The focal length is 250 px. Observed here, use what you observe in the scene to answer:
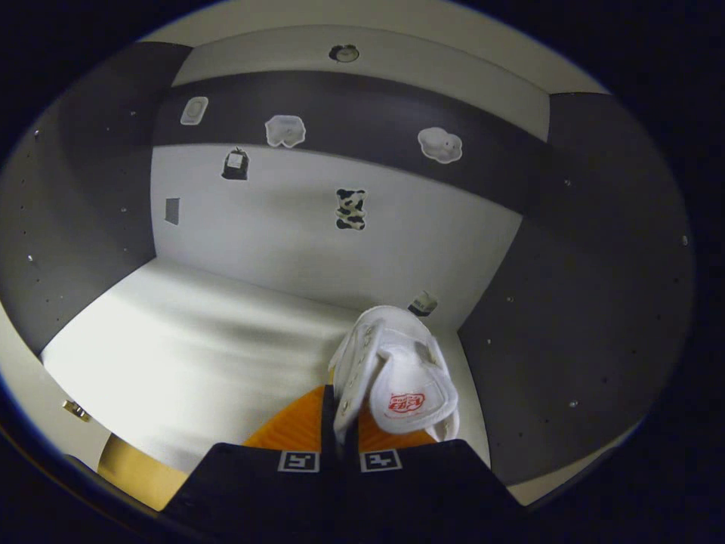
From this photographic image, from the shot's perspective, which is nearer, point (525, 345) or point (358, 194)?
point (525, 345)

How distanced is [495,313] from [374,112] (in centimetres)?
28.9

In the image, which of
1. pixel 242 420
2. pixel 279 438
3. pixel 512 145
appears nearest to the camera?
pixel 279 438

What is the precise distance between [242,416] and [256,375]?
0.163 ft

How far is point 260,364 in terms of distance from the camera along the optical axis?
0.665 ft

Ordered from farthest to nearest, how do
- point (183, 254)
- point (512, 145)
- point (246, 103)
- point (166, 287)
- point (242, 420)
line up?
point (183, 254) → point (166, 287) → point (512, 145) → point (246, 103) → point (242, 420)

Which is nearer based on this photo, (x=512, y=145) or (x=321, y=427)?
(x=321, y=427)

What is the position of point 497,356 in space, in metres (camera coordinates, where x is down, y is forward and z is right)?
(0.104, 0.226, 0.153)

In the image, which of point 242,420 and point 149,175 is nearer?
point 242,420

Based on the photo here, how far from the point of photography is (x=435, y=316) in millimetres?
326

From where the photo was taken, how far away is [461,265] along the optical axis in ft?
0.94

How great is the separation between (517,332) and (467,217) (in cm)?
15.4

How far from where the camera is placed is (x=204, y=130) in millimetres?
198

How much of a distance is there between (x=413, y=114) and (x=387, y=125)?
33 mm

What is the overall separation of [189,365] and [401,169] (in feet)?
1.02

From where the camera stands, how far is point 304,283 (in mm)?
309

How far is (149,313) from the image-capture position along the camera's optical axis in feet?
0.64

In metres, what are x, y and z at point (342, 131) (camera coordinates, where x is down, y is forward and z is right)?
(-0.167, 0.215, -0.016)

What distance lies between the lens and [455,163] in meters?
0.23

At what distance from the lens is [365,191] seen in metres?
0.25

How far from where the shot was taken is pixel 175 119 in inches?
7.04

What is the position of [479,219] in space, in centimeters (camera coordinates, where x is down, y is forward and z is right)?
(-6.9, 25.8, 14.1)

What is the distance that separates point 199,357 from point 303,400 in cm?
14.1
